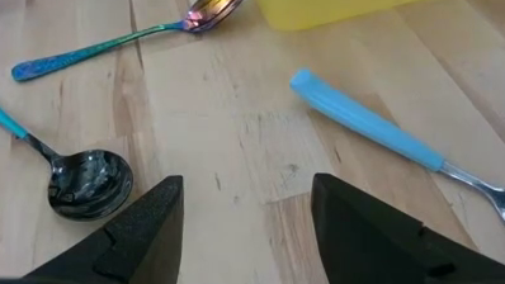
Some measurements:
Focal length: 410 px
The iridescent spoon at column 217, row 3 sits 7.8 inches from the gripper's fingertips.
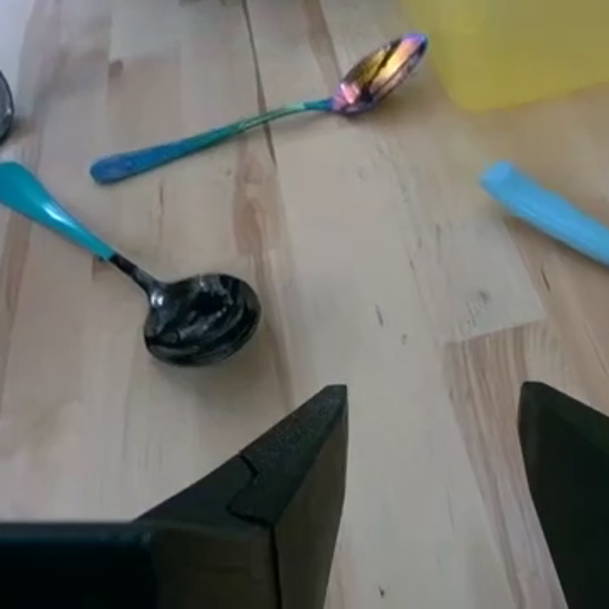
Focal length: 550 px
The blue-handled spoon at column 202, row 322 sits 4.5 inches from the gripper's fingertips.
